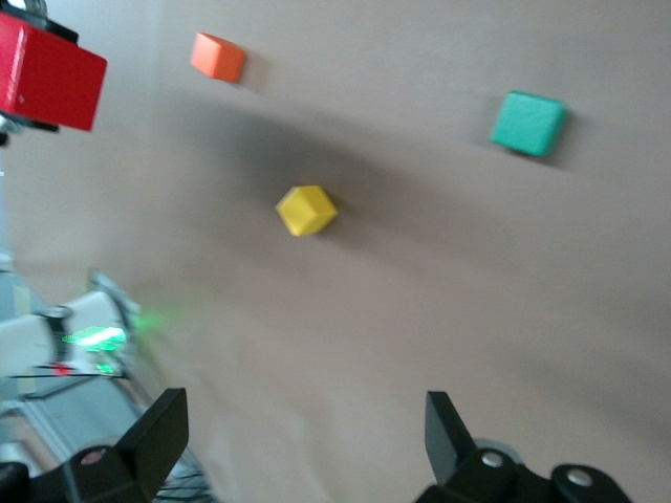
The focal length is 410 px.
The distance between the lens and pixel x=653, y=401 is 0.398 metres.
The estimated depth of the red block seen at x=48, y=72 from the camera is 0.255 metres.
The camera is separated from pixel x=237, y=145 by 0.649 metres.
